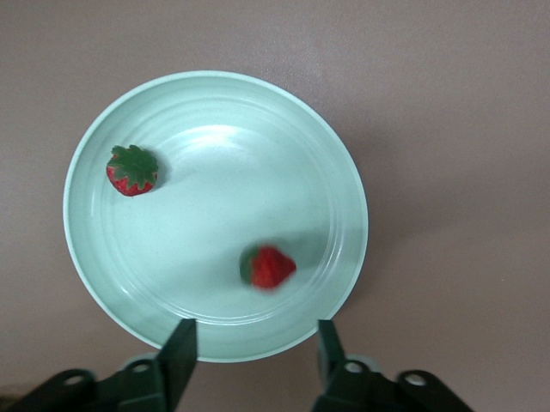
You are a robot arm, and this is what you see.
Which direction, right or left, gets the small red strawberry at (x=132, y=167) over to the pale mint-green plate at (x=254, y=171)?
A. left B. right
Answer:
B. right
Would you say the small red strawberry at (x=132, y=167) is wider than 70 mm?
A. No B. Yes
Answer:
A. No
